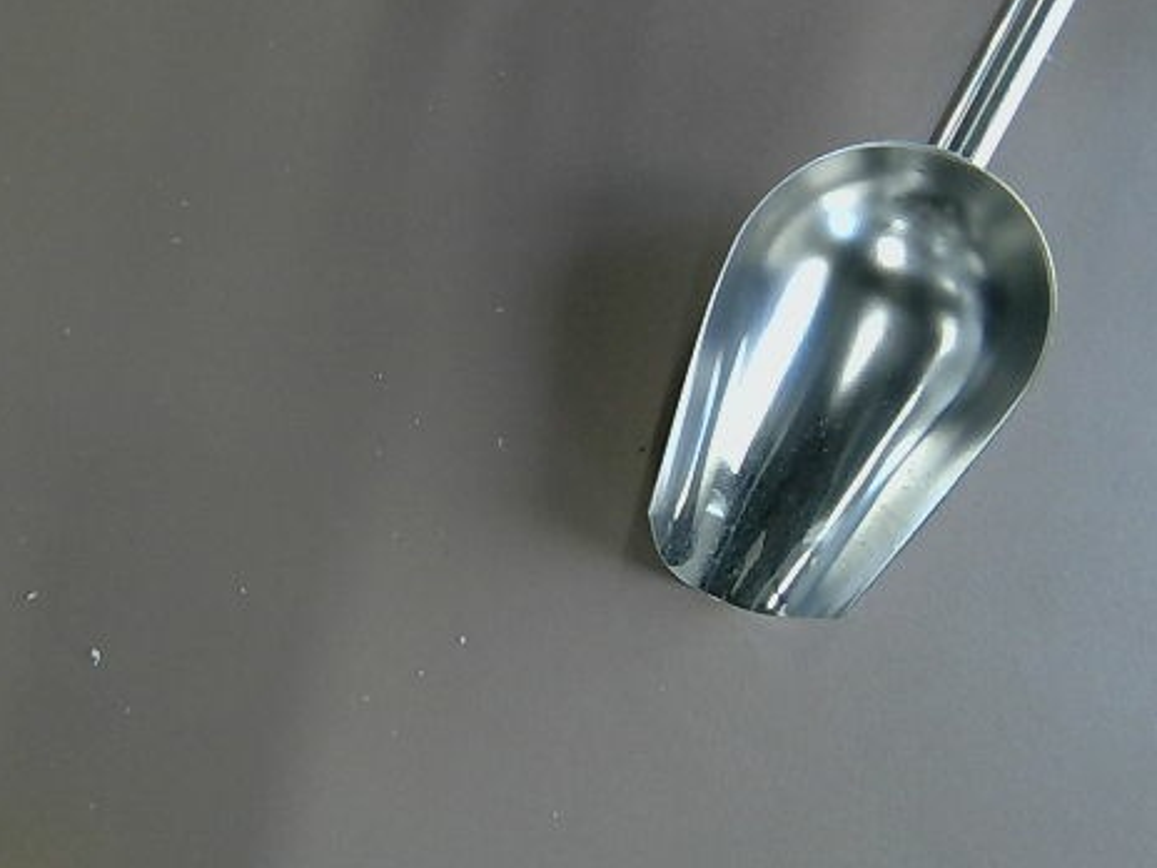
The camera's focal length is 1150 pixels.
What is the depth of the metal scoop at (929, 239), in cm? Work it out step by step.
Actual size ≈ 8.2 cm
Opposite edges: (785, 179), (1052, 290)
Apparent size = √((1052 - 785)² + (290 - 179)²) = 289 px
Depth = focal length × actual size / apparent size = 1150 × 8.2 / 289 = 32.6 cm
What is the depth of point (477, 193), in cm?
37.1
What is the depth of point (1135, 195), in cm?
38.2
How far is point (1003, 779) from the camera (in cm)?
36.8
